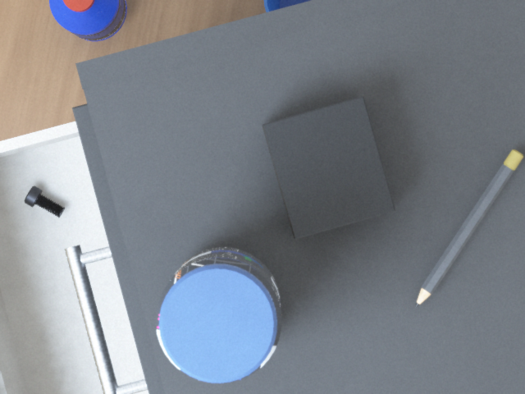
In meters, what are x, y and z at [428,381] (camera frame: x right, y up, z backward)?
(0.105, -0.116, -1.058)

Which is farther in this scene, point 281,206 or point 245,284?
point 281,206

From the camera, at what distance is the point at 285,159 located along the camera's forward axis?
1022mm

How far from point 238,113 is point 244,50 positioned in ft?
0.131

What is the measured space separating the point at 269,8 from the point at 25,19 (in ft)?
0.895

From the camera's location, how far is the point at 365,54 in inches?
41.42

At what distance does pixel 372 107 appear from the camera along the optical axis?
105.3 centimetres

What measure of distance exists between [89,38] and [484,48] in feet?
2.360

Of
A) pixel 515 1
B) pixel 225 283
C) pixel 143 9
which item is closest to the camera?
pixel 225 283

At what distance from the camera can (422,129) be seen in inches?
41.47

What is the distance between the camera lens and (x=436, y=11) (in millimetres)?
1051

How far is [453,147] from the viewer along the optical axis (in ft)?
3.457

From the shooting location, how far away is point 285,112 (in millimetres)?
1053

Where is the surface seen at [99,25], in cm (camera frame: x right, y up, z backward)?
(-15.7, 16.6, -161.8)

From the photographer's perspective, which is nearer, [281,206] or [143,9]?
[281,206]

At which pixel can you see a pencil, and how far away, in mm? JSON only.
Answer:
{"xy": [469, 226], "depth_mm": 1047}

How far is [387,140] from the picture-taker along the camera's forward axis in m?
1.054

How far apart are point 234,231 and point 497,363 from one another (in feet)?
0.609
